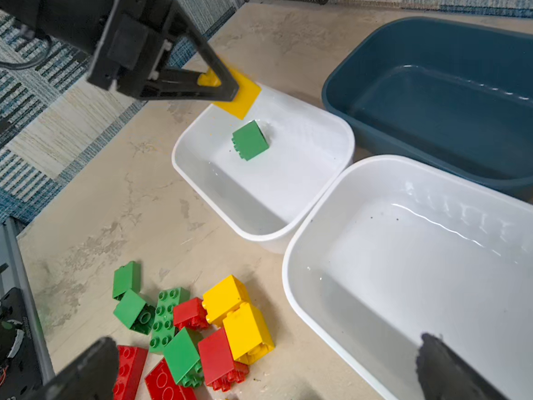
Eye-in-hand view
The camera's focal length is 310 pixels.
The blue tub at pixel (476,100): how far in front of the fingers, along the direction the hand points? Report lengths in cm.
The blue tub at pixel (476,100): 29.6 centimeters.
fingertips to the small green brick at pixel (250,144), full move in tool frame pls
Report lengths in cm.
Using the gripper's own axes, the move from the fingertips to the small green brick at pixel (250,144) is 2.1 centimeters to the left, 6.7 centimeters down and 35.9 centimeters forward.
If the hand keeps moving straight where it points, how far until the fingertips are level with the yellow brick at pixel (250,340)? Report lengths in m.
I'd say 0.136 meters.
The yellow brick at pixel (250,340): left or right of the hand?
My answer: left.
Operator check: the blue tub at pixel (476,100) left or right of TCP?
Hmm, right.
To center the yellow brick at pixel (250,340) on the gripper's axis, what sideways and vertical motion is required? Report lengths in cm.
To center the yellow brick at pixel (250,340) on the tool axis, the gripper moves 1.4 centimeters to the left and 16.9 centimeters down.
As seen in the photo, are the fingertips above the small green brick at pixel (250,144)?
No.
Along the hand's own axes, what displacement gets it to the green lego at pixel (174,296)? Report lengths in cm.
The TCP reaches the green lego at pixel (174,296) after a tool-frame translation of 10.9 centimeters to the left, 19.1 centimeters down and 21.0 centimeters forward.
